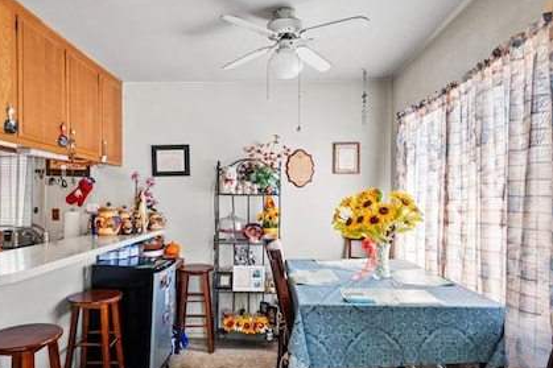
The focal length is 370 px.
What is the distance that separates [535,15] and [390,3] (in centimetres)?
80

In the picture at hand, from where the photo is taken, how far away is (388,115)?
3.81 meters

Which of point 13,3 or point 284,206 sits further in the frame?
point 284,206

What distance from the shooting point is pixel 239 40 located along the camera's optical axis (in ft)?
9.18

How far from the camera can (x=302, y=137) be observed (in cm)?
379

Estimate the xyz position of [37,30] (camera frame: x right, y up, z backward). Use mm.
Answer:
(-1570, 994, -2435)

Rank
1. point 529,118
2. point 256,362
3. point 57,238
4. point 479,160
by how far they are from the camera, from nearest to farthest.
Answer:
point 529,118 → point 479,160 → point 256,362 → point 57,238

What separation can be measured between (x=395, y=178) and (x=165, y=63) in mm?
2308

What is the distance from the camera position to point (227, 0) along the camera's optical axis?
2240mm

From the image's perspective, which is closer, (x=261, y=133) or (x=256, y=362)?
(x=256, y=362)

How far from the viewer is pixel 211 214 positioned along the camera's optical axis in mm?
3710

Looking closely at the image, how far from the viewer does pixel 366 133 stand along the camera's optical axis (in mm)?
3803

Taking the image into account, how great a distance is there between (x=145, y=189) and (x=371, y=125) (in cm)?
234

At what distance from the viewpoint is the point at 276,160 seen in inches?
146

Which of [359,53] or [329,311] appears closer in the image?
[329,311]

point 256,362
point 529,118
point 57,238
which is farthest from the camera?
point 57,238

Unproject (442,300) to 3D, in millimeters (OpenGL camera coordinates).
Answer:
(786, -558, -1778)

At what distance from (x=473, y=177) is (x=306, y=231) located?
72.0 inches

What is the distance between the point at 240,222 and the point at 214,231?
0.29 m

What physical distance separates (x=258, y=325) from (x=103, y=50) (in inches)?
106

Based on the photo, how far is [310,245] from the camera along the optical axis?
3711 mm

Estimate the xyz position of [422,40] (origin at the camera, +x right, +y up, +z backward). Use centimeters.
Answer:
(106, 104, -288)

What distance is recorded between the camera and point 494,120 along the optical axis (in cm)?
200
